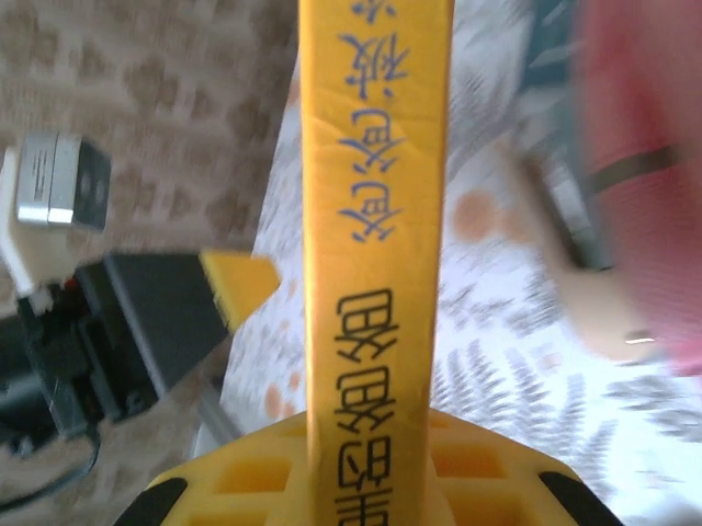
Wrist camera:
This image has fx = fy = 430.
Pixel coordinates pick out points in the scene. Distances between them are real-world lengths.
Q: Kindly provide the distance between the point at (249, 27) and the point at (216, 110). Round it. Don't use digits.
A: thirteen centimetres
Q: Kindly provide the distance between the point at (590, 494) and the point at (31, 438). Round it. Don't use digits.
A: twenty-two centimetres
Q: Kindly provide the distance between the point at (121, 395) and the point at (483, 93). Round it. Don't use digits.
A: thirty-one centimetres
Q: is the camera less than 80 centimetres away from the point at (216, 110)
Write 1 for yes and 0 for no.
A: 1
